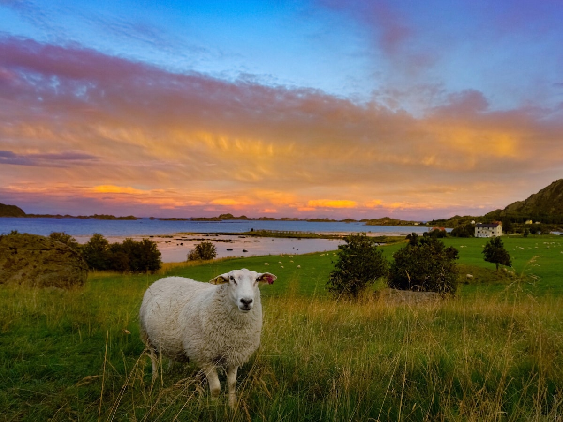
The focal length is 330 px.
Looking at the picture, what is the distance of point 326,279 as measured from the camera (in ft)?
65.7

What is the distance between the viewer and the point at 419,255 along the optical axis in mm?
11922

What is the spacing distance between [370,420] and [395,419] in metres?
0.24

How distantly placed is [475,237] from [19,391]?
63309 millimetres

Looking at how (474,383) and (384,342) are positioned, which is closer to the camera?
(474,383)

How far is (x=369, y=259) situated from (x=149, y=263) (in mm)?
21837

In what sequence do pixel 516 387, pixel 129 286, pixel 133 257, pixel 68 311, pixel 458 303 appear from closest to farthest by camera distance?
1. pixel 516 387
2. pixel 68 311
3. pixel 458 303
4. pixel 129 286
5. pixel 133 257

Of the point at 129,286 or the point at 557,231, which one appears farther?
the point at 557,231

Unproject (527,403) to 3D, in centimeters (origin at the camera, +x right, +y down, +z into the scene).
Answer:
(264, 206, 357)

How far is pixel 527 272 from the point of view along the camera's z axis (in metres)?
20.0

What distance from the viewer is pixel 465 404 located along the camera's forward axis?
3266 millimetres

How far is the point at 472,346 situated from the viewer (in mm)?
5004

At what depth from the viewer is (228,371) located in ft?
13.5

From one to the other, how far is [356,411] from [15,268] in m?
13.4

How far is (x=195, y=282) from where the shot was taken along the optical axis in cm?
555

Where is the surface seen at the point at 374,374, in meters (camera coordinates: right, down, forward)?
(1.06, 1.88, 3.80)

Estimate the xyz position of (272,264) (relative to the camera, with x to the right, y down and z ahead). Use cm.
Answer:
(-77, 451, 2817)

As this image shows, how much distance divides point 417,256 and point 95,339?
10239 mm

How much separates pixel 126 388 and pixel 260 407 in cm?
158

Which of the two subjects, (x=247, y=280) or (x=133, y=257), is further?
(x=133, y=257)

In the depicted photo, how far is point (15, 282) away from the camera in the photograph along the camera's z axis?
11367 millimetres

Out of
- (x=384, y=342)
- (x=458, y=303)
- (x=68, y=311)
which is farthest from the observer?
(x=458, y=303)

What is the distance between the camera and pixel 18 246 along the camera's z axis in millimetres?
12484
